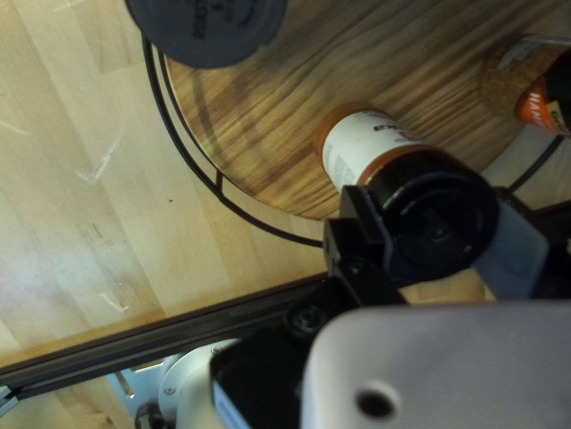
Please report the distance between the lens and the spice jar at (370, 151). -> 0.169 m
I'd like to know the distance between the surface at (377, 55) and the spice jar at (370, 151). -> 0.090 m
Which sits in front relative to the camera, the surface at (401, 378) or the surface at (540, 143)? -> the surface at (401, 378)
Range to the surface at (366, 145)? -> 0.175 m
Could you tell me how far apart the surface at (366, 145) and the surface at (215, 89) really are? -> 0.095 m
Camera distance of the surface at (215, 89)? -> 0.224 m
